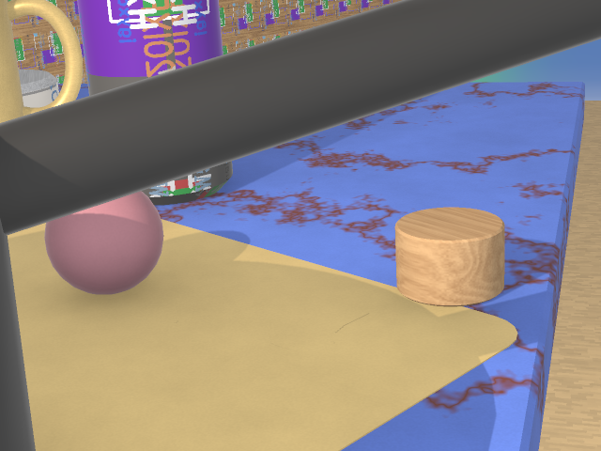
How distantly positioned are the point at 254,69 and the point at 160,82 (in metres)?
0.019

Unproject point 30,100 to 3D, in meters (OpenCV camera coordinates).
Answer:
(-0.171, -0.079, 0.618)

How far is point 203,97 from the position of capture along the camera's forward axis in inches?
7.78

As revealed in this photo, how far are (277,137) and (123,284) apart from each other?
159 millimetres

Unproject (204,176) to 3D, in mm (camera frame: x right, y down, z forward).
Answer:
(-46, -23, 465)

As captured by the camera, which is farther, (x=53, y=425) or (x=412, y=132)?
(x=412, y=132)

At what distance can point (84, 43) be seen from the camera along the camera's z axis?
1.491ft

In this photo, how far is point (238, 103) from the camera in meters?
0.199

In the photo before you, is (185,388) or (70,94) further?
(70,94)

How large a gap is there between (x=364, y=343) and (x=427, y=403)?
0.043 metres

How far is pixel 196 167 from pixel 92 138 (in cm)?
2.3

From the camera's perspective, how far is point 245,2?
4433 mm

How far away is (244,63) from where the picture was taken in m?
0.202

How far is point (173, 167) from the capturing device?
0.200 meters

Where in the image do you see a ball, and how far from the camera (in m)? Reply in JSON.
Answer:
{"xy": [106, 244], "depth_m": 0.338}

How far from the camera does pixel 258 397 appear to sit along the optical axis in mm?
280

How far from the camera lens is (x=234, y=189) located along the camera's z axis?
487mm

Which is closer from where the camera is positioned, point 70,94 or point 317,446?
point 317,446
